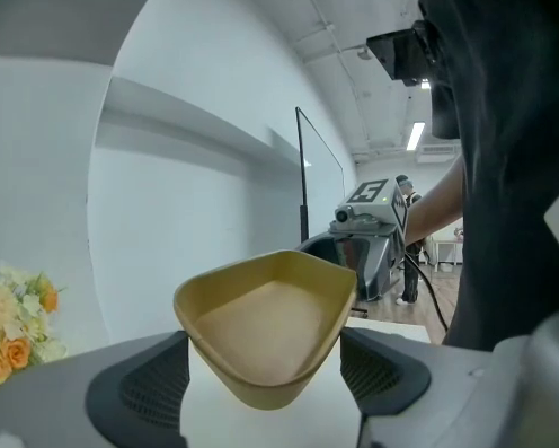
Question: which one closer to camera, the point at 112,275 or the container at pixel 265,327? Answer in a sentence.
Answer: Looking at the point at 112,275 and the container at pixel 265,327, what sits nearer the lens is the container at pixel 265,327.

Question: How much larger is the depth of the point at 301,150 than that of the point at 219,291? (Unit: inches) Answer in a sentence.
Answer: In this image, the point at 301,150 is behind the point at 219,291 by roughly 29.9 inches.

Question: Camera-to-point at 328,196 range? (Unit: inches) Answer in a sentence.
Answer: Measured from the camera, the point at 328,196 is 48.5 inches away.

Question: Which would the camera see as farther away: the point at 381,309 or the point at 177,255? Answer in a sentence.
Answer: Depth comparison of the point at 381,309 and the point at 177,255: the farther is the point at 381,309.

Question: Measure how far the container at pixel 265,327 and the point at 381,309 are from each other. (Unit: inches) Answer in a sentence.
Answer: The point at 381,309 lies at a distance from the container at pixel 265,327 of about 95.0 inches.

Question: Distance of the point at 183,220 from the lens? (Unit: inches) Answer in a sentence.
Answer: Along the camera's viewing axis, the point at 183,220 is 23.5 inches out.

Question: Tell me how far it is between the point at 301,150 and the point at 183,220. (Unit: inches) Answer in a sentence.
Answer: distance from the point at 301,150 to the point at 183,220 is roughly 26.1 inches

